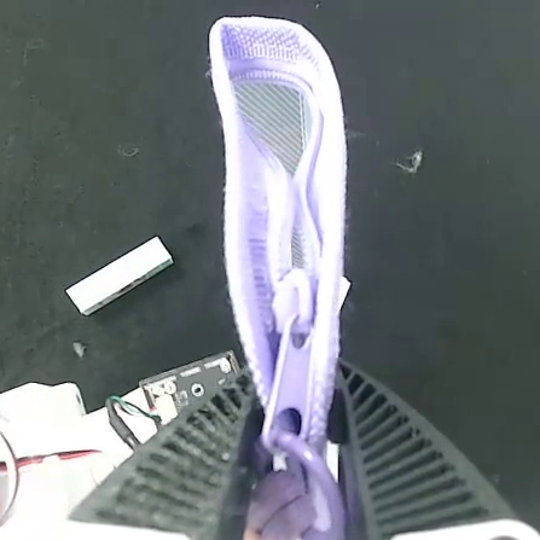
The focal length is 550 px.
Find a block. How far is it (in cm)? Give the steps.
Pixel: (118, 273)
Edge pixels: (74, 304), (167, 248)
Size in pixels = sqrt((167 - 74)^2 + (304 - 248)^2) = 109 px
Physical size ≈ 6.0 cm
Distance from the camera = focal length * physical size / size in pixels = 550 * 6.0 / 109 = 30.3 cm
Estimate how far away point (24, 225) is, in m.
0.328
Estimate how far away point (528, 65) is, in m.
0.407
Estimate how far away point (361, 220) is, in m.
0.360
